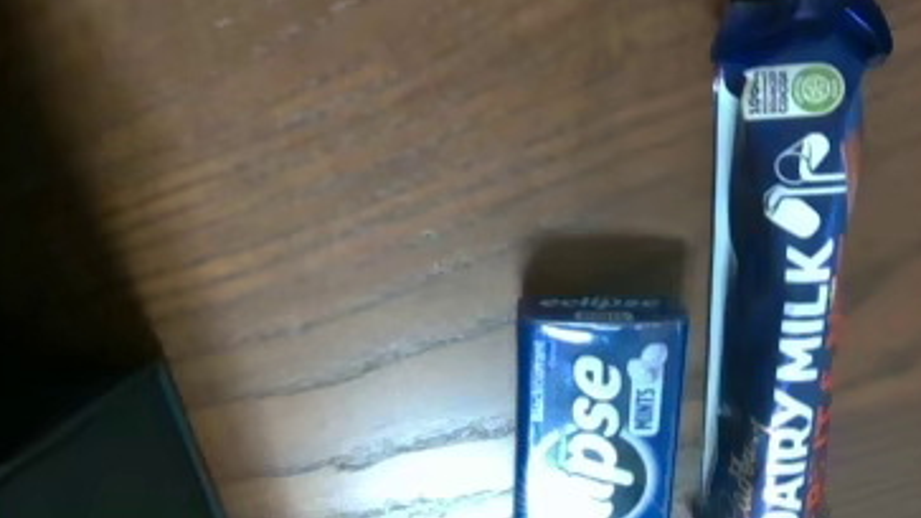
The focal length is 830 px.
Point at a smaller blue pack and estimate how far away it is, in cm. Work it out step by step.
Pixel: (597, 341)
Endpoints: (518, 446), (675, 450)
Apparent size = √((675 - 518)² + (450 - 446)²) = 157 px
Physical size ≈ 3.7 cm
Distance = focal length × physical size / apparent size = 830 × 3.7 / 157 = 19.6 cm
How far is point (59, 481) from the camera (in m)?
0.179
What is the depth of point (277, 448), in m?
0.235
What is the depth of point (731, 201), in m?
0.184
